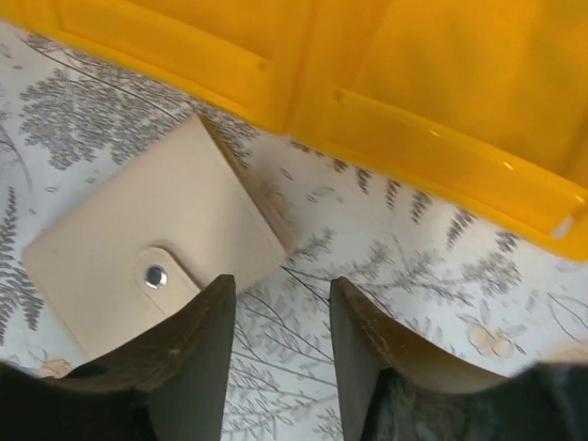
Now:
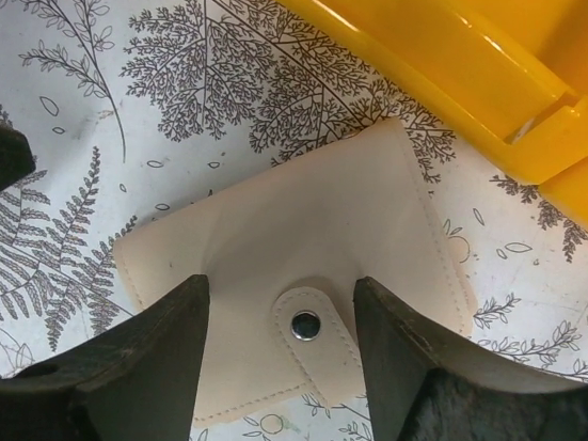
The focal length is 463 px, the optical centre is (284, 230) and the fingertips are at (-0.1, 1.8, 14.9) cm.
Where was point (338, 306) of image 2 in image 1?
[178, 258]
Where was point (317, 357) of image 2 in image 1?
[168, 298]
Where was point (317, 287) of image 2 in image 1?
[159, 246]
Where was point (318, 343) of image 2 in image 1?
[167, 288]
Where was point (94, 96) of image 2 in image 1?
[4, 151]
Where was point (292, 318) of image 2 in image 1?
[145, 273]
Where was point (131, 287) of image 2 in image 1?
[37, 281]
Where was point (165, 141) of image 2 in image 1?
[56, 171]
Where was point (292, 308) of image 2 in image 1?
[143, 265]
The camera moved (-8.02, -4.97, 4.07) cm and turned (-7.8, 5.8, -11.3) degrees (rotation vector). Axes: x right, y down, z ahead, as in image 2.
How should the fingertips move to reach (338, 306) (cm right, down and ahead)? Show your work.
Same point in image 1: (178, 258)
Lens distortion: small
Corrected for the turn = (178, 258) rotated by (7.8, -5.8, 11.3) degrees = (130, 168)
Parallax in x = 130 − 338 = -208 px
Pixels from centre = 130 − 284 = -154 px
Depth = (focal length × move right − pixels from centre × move ahead) / parallax = (463 × (-8.02) − (-154) × 4.07) / (-208) = (-3713.26 − (-626.78)) / (-208) = -3086.48 / (-208) = 14.8 cm
Right of the camera = (x − centre x) × depth / focal length = (338 − 284) × 14.8 / 463 = 1.7 cm
Down from the camera = (y − centre y) × depth / focal length = (306 − 230) × 14.8 / 463 = 2.4 cm
From the fingertips = (right, down, depth) − fingertips = (1.7, 2.4, 14.8) − (-0.1, 1.8, 14.9) = (1.8, 0.6, -0.1) cm
If I closed now, would that point be between the fingertips? yes
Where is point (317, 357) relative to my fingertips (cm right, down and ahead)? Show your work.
Same point in image 1: (168, 298)
Lens distortion: small
Corrected for the turn = (168, 298) rotated by (7.8, -5.8, 11.3) degrees = (113, 207)
Parallax in x = 113 − 317 = -204 px
Pixels from centre = 113 − 284 = -171 px
Depth = (focal length × move right − pixels from centre × move ahead) / parallax = (463 × (-8.02) − (-171) × 4.07) / (-204) = (-3713.26 − (-695.97)) / (-204) = -3017.29 / (-204) = 14.8 cm
Right of the camera = (x − centre x) × depth / focal length = (317 − 284) × 14.8 / 463 = 1.1 cm
Down from the camera = (y − centre y) × depth / focal length = (357 − 230) × 14.8 / 463 = 4.1 cm
From the fingertips = (right, down, depth) − fingertips = (1.1, 4.1, 14.8) − (-0.1, 1.8, 14.9) = (1.2, 2.3, -0.1) cm
If I closed now, would that point be between the fingertips? maybe
